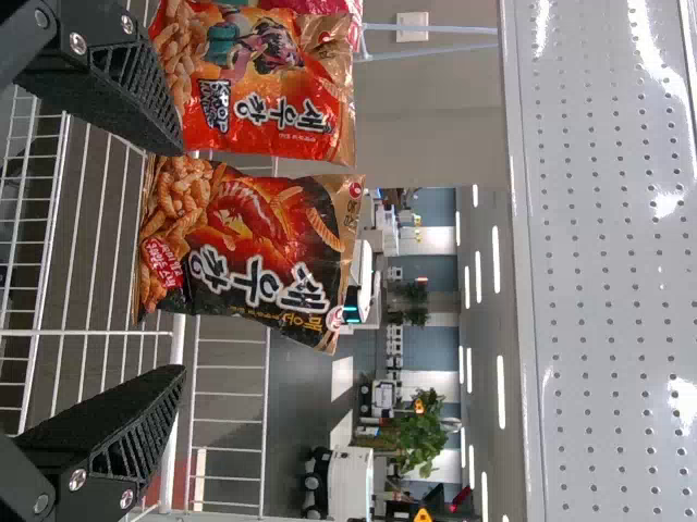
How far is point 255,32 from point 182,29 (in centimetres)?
6.9

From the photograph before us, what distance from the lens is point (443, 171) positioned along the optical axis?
2.08 m

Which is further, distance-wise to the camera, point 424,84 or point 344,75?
point 424,84

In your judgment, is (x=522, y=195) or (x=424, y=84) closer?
(x=522, y=195)

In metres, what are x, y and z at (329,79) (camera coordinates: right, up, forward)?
(-0.024, 0.178, 0.425)

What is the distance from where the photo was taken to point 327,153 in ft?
1.46

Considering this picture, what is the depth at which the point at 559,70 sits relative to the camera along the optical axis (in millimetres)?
440

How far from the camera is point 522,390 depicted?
389 mm

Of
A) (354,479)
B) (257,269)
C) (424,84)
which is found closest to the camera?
(257,269)

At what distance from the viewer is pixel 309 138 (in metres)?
0.43

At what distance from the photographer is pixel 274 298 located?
0.37 metres

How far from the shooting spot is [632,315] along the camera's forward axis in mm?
388

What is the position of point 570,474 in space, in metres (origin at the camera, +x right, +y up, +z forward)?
(0.189, -0.190, 0.371)

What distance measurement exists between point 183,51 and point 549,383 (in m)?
0.46

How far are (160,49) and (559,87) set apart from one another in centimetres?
39.6

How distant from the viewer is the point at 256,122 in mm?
431

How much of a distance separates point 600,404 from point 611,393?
14 millimetres

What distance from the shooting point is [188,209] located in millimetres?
390

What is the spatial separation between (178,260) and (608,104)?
17.46 inches

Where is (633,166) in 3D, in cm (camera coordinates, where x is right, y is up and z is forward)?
(27.1, 8.9, 41.2)

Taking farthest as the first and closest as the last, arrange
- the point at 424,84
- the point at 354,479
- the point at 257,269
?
the point at 354,479 > the point at 424,84 > the point at 257,269

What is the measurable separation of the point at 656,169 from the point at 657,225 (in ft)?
0.19

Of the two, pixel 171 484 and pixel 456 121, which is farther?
pixel 456 121
